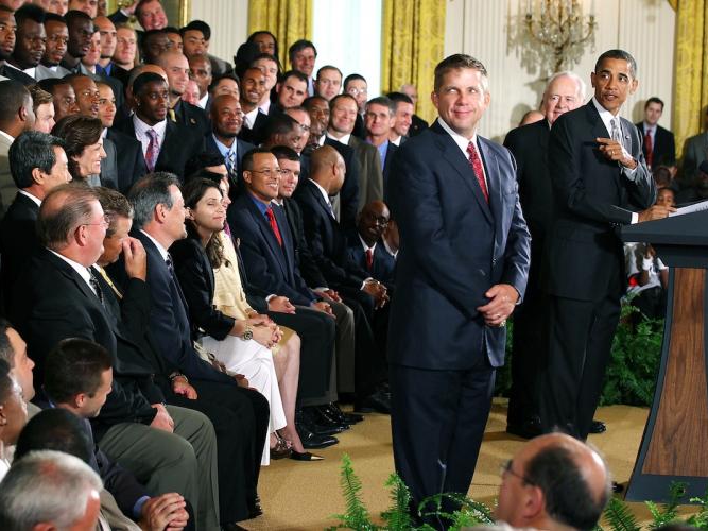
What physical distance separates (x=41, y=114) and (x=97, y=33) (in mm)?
2312

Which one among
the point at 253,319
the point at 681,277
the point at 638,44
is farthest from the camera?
the point at 638,44

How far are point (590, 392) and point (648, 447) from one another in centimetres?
50

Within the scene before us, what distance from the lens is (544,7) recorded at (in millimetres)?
13721

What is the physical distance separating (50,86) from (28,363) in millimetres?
2907

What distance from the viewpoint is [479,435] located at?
13.8 ft

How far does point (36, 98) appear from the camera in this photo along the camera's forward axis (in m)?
5.45

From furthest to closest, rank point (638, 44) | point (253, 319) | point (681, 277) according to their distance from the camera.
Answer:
point (638, 44) > point (253, 319) > point (681, 277)

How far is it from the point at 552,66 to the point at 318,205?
733 centimetres

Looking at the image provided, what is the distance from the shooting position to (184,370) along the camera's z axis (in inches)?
194

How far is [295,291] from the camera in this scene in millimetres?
6502

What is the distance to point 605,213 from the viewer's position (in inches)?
193

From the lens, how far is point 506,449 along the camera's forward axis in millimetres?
5878

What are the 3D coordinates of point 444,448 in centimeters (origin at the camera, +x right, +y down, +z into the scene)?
(31, 62, 417)

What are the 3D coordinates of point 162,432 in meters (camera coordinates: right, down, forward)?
(-0.64, 0.56, 4.10)

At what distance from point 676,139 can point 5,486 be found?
12.3 metres

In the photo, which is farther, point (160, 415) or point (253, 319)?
point (253, 319)

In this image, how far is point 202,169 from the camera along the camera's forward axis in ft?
19.6

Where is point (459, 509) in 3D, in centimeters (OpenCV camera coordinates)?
(36, 82, 414)

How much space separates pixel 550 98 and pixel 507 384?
6.51ft

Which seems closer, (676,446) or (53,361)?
(53,361)

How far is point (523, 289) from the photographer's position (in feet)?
13.6

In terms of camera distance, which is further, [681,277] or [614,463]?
[614,463]
